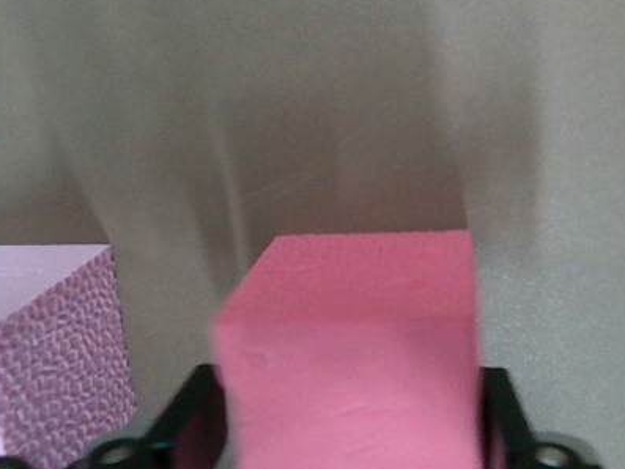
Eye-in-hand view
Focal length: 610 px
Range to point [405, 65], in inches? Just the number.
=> 6.7
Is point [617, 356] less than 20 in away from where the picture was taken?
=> Yes.
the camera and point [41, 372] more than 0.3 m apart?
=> No.
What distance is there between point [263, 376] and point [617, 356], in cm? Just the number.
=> 12.0
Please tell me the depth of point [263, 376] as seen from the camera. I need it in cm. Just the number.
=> 13.3
